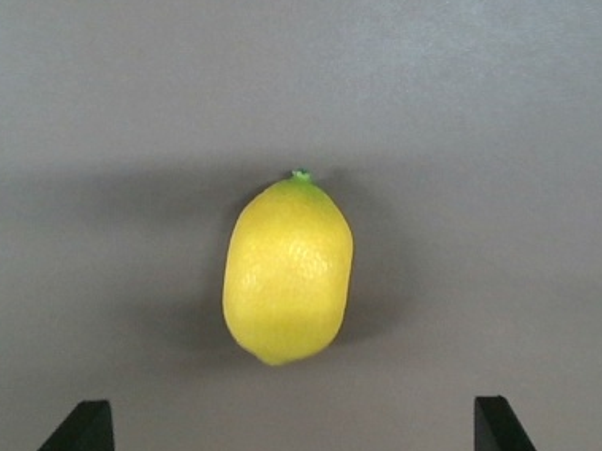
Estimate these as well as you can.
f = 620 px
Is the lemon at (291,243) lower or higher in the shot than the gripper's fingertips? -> Higher
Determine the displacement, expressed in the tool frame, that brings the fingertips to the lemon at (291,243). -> 0.7 cm to the left, 2.1 cm up and 10.7 cm forward
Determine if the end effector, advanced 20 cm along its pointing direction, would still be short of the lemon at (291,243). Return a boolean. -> False
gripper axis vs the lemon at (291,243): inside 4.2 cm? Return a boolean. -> True
